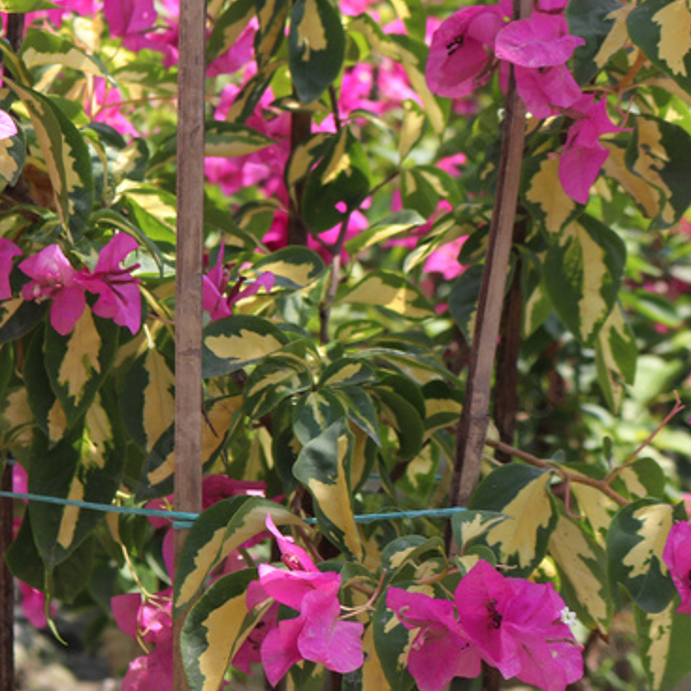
distance camera to the green wire tie @ (166,514): 890 mm
length of the pink bougainvillea flower @ (309,616): 69 mm
camera depth of the pink bougainvillea flower @ (309,616): 837 mm
